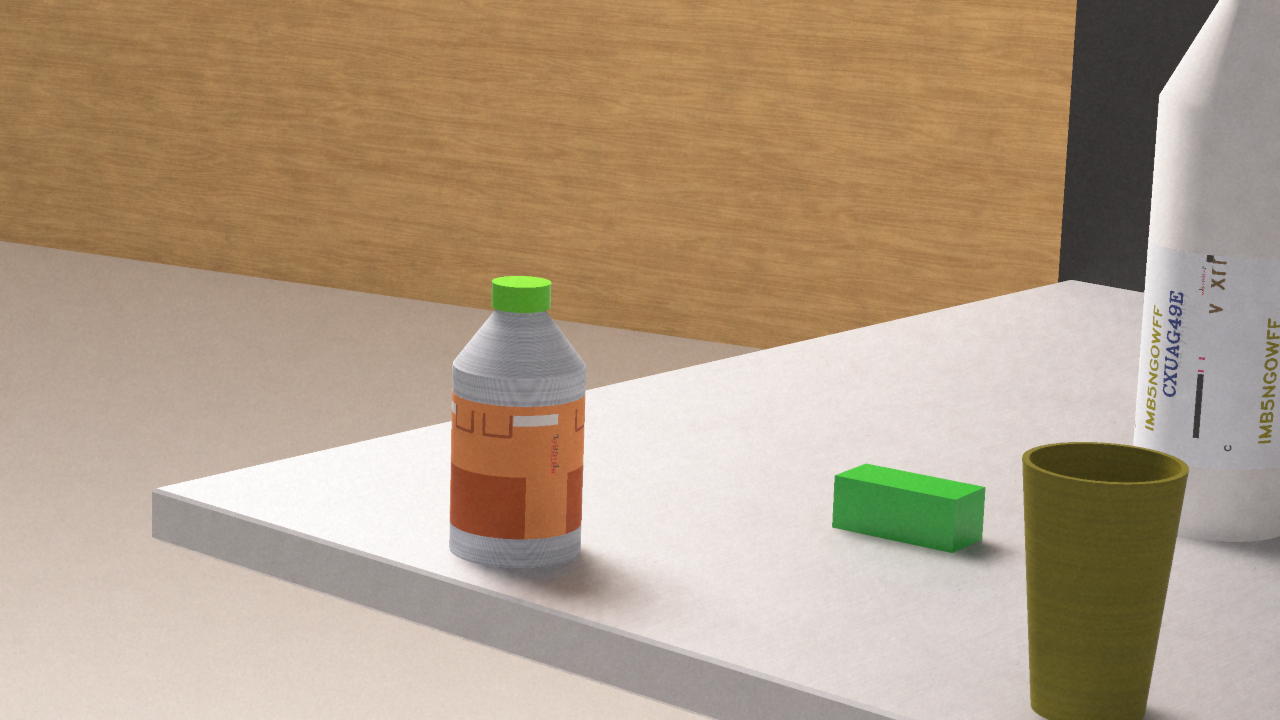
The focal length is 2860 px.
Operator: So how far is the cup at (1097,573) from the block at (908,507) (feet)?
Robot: 1.0ft
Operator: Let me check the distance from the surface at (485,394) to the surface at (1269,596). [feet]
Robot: 1.3ft
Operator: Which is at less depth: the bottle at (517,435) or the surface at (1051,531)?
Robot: The surface at (1051,531)
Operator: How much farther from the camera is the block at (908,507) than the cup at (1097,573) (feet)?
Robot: 0.9ft
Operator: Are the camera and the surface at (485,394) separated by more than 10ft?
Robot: No
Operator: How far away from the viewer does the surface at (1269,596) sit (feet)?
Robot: 4.7ft
